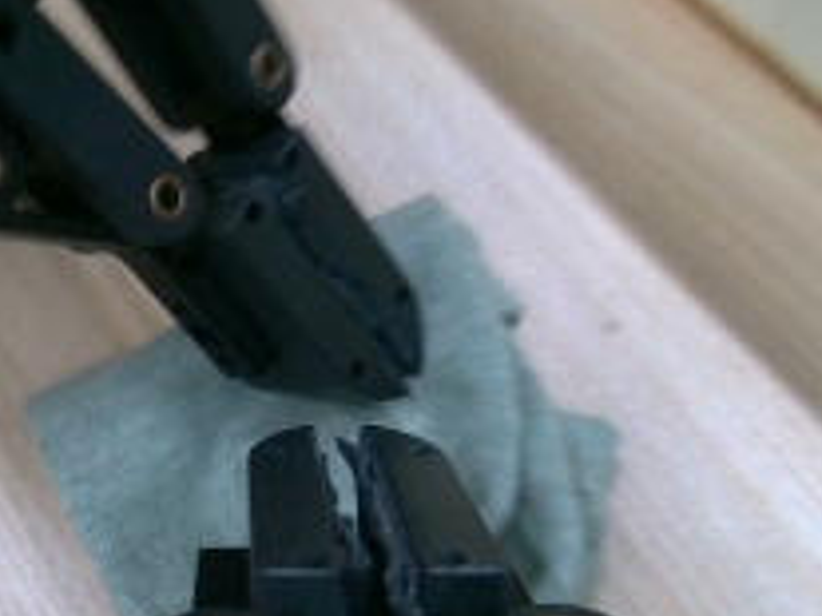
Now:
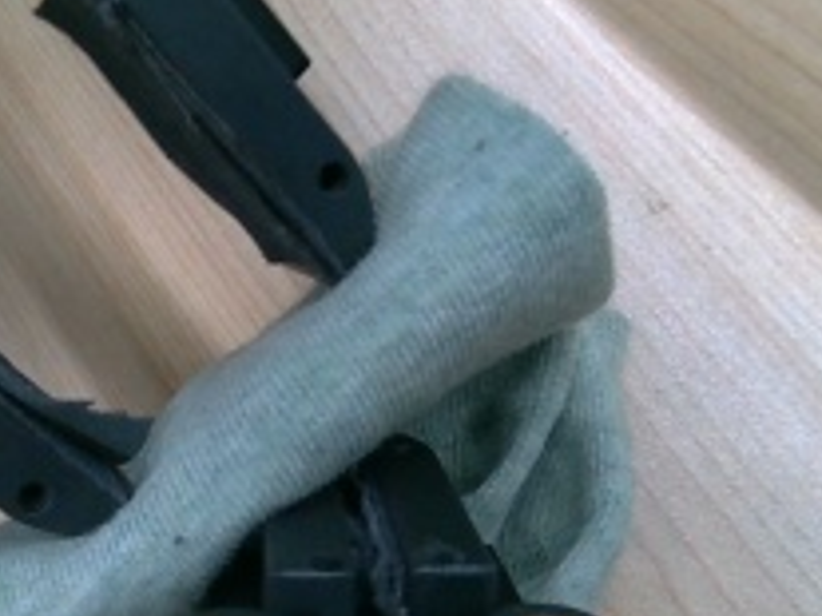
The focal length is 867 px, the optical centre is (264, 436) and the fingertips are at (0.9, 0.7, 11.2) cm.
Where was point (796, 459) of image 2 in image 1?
[719, 539]
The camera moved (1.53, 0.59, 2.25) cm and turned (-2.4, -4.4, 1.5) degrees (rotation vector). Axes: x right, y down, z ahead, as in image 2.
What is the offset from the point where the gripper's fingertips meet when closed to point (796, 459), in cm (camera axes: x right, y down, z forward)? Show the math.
Same point in image 1: (719, 539)
Lens distortion: small
Corrected for the turn = (719, 539) rotated by (2.4, 4.4, -1.5) degrees = (808, 493)
Disparity in y = 493 - 459 = 34 px
Pixels from centre = 493 - 436 = 57 px
Depth = (focal length × move down - pixels from centre × move ahead) / disparity = (867 × 0.59 - 57 × 2.25) / 34 = (511.53 - 128.25) / 34 = 383.28 / 34 = 11.3 cm
Right of the camera = (x - centre x) × depth / focal length = (796 - 264) × 11.3 / 867 = 6.9 cm
Down from the camera = (y - centre y) × depth / focal length = (459 - 436) × 11.3 / 867 = 0.3 cm
Offset = (right, down, depth) - fingertips = (6.9, 0.3, 11.3) - (0.9, 0.7, 11.2) = (6.0, -0.4, 0.1) cm
Between the fingers? no
